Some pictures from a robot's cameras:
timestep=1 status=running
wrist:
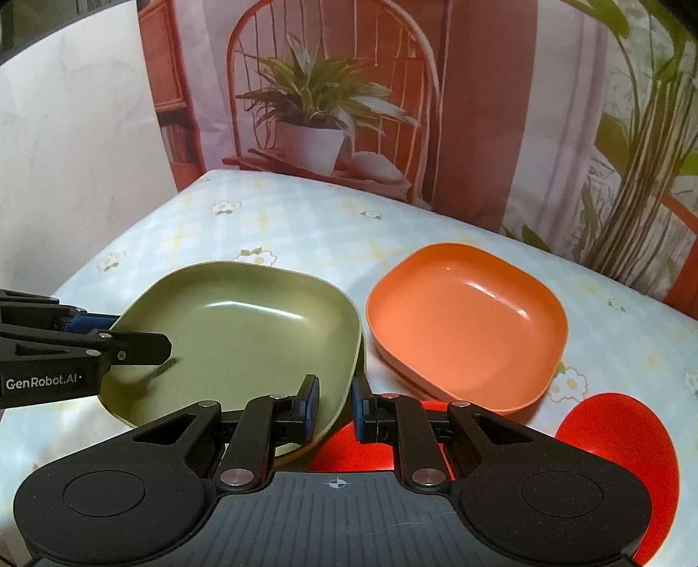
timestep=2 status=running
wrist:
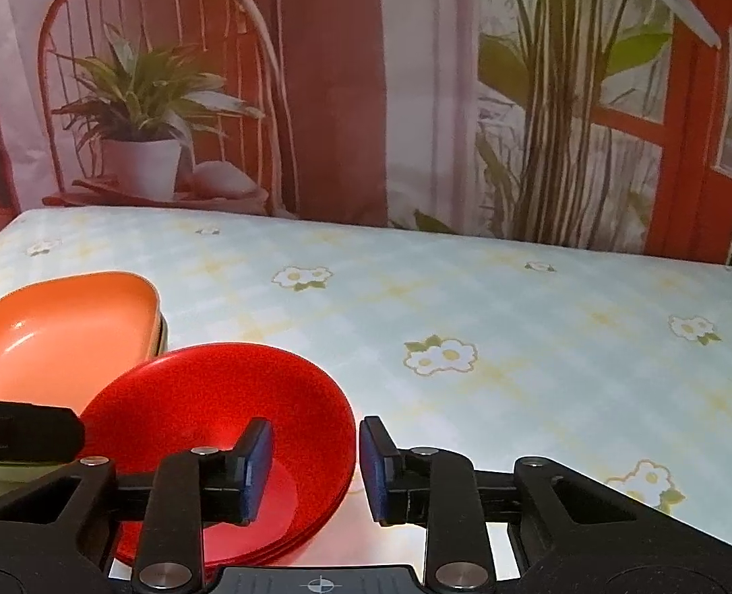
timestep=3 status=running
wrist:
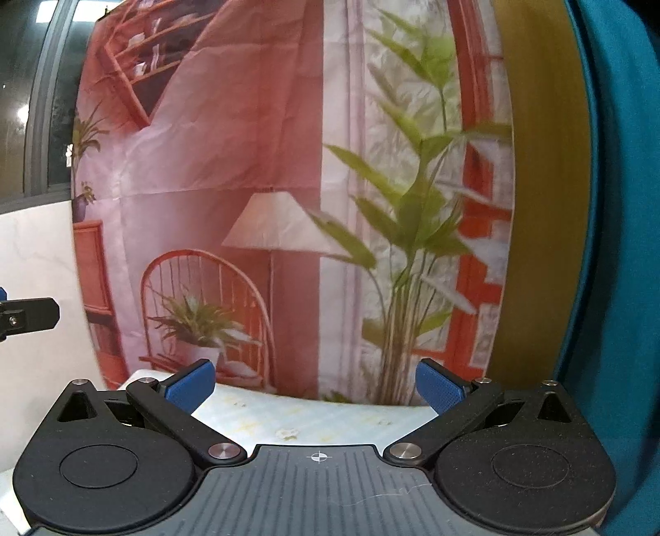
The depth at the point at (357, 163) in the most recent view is five hundred fifty-one millimetres.
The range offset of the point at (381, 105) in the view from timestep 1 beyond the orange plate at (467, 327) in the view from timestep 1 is one hundred forty-seven millimetres.
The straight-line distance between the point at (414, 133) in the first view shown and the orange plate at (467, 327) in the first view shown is two hundred ninety-nine millimetres.
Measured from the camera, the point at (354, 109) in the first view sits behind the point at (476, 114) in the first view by eighty-six millimetres.
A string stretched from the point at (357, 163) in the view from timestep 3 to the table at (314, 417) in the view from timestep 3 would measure five hundred fourteen millimetres.
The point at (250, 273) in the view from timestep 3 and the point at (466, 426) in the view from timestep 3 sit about six hundred thirty-seven millimetres from each other.
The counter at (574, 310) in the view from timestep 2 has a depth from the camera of three hundred forty-eight millimetres.
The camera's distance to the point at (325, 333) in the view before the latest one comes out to three hundred thirty-one millimetres.
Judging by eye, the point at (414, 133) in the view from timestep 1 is three hundred ninety-six millimetres from the camera.
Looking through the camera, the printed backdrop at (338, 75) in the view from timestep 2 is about four hundred eighty-one millimetres away.
